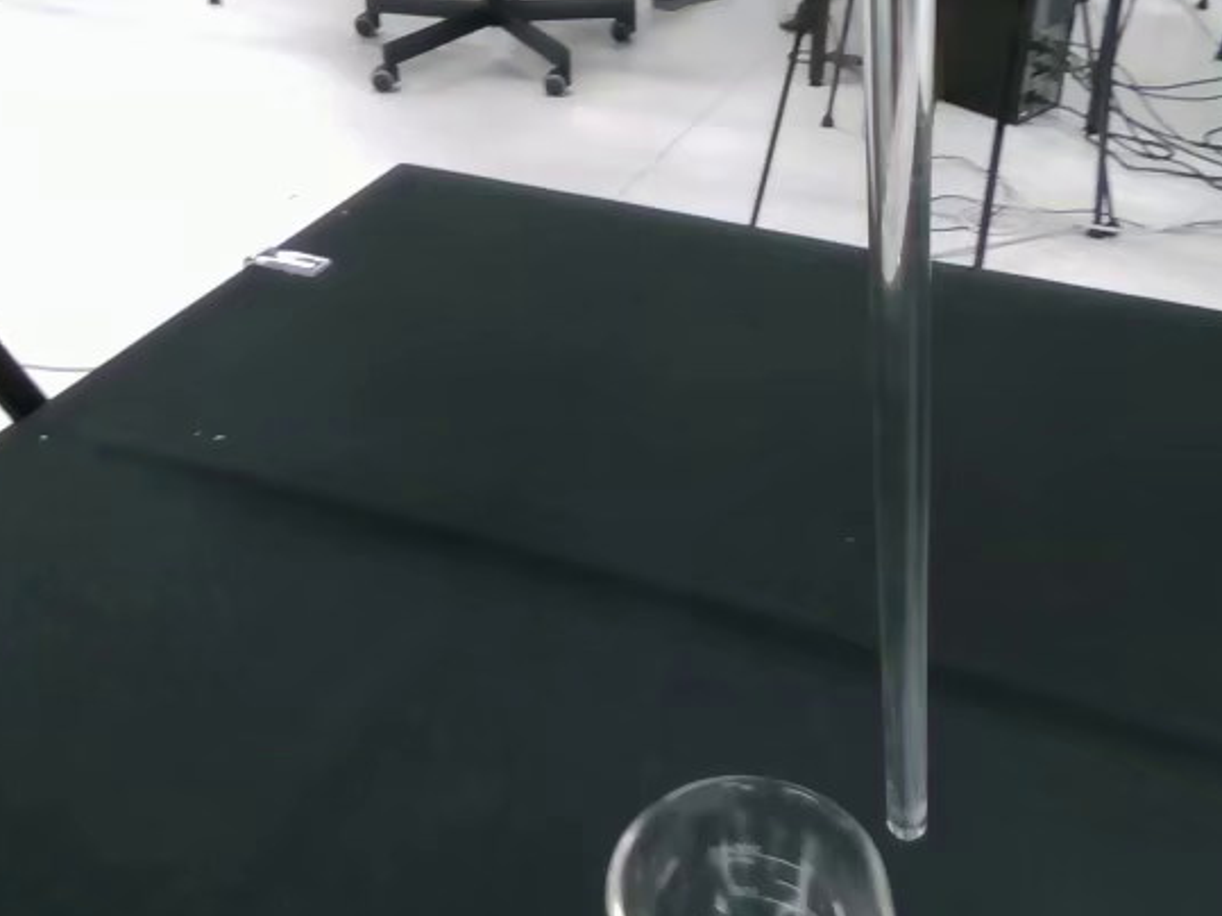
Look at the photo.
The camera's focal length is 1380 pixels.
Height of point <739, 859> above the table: 6.9 centimetres
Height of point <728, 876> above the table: 6.3 centimetres
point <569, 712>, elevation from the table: 0.0 centimetres
